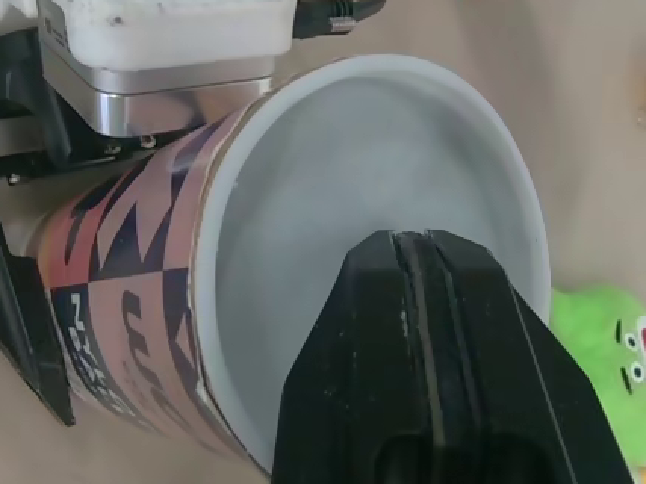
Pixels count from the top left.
(1) Which is the far one, point (506, 52) or point (336, 99)?
Solution: point (506, 52)
(2) Let me know the depth of point (503, 179). A rough figure will do.
Solution: ~11cm
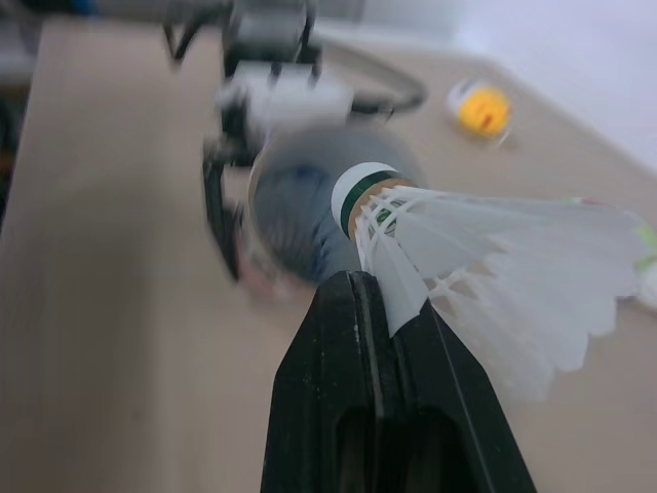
(3) Which is the far one, point (20, 184) or point (165, 294)?
Solution: point (20, 184)
(4) Let me know the depth of point (38, 106). A rough figure will do.
Solution: ~40cm
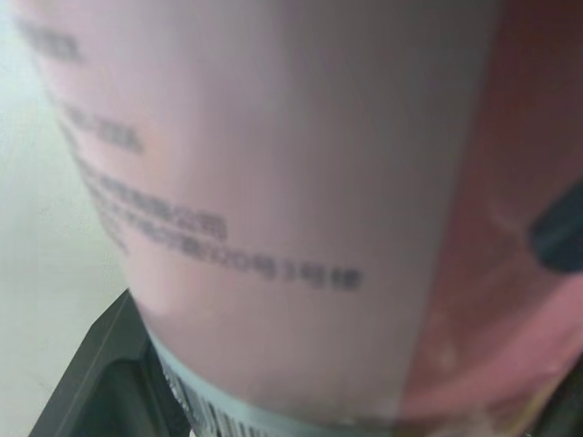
(5) Let me know the depth of point (154, 341). A rough figure will do.
Solution: ~6cm
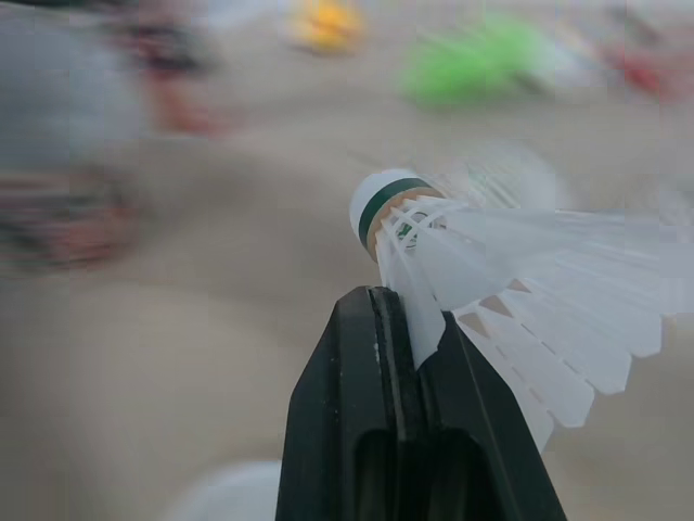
(6) Let me know the depth of point (367, 342). A rough figure will do.
Solution: ~7cm
